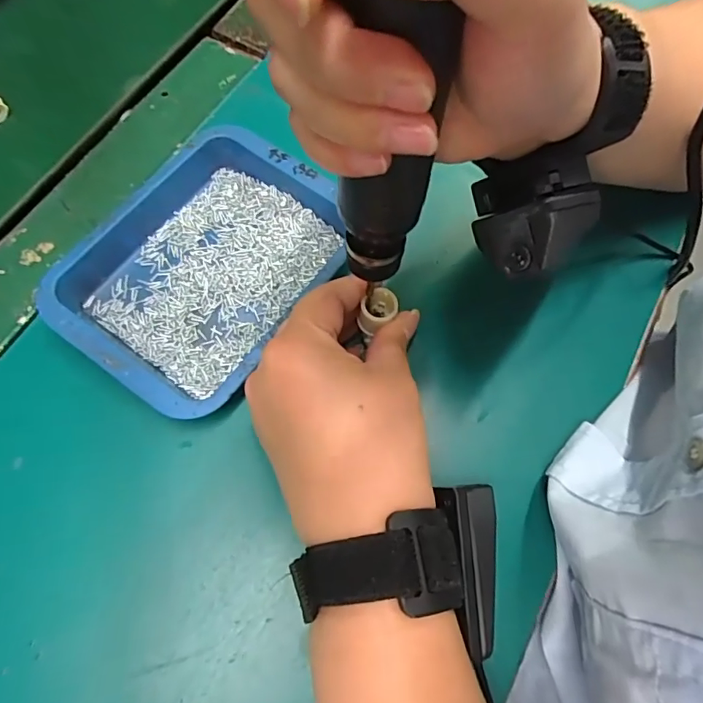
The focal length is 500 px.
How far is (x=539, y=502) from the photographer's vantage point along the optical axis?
0.262 meters

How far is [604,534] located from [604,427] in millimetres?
75

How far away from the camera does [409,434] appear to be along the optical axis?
0.196m

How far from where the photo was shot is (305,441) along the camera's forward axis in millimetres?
191

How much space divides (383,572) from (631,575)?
8.4 centimetres

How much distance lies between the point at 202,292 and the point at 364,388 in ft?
0.427

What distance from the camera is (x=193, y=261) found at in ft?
0.956

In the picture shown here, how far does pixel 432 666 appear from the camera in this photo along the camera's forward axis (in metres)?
0.170

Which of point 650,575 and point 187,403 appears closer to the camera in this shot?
point 650,575

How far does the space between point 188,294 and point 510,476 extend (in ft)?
0.667

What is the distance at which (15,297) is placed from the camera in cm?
28.0

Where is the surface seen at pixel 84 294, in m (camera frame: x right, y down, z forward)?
(-0.149, -0.032, 0.281)

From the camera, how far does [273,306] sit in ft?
0.936

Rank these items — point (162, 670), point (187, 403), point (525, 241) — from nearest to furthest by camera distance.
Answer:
point (525, 241)
point (187, 403)
point (162, 670)

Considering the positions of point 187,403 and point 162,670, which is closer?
point 187,403

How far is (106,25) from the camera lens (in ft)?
1.321

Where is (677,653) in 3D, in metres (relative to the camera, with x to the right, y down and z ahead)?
(0.094, 0.087, 0.145)

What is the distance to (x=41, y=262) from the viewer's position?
289 mm

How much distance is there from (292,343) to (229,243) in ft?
0.397

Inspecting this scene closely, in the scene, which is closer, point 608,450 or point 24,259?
point 608,450

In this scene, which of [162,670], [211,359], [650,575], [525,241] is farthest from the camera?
[162,670]

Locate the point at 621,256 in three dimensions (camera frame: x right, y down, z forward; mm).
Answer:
(169, -59, 314)

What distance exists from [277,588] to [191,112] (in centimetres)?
62.3
